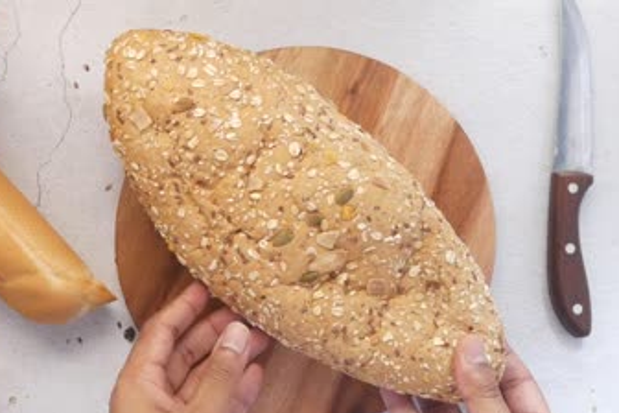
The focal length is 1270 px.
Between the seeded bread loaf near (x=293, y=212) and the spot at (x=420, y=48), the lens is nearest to the seeded bread loaf near (x=293, y=212).
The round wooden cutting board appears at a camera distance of 80 centimeters.
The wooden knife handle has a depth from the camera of 82 centimeters.
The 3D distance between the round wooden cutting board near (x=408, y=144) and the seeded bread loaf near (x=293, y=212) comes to 12 centimeters.
